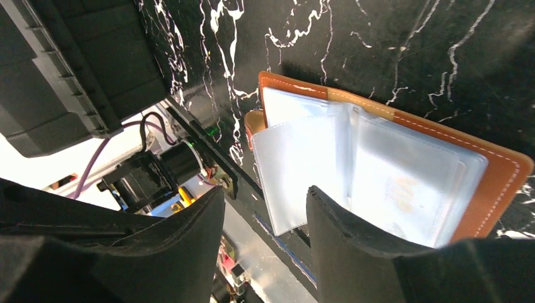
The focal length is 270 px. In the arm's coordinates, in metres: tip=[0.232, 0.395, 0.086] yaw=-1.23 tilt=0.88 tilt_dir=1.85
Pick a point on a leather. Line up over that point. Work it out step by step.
Leather: pixel (510, 168)
Going straight down, the gripper lands at: (331, 142)
Offset right in the image ≈ 0.079 m
Offset up in the image ≈ 0.037 m (measured parallel to the ground, though from here the point appears below the landing spot)
Image right, in the arm's axes = (cos(yaw), sin(yaw)) = (cos(-1.23), sin(-1.23)) = (0.334, -0.942)
Image up, in the arm's axes = (-sin(yaw), cos(yaw)) = (0.942, 0.334)
Move = offset right · image right + offset up · image up = 0.079 · (0.334, -0.942) + 0.037 · (0.942, 0.334) = (0.061, -0.062) m
New position = tip + move = (0.232, 0.395) + (0.061, -0.062) = (0.293, 0.333) m
Distance to move = √(0.061² + (-0.062)²) = 0.087 m
Lined up before the move (within 0.02 m)? 0.087 ≥ 0.02, so no
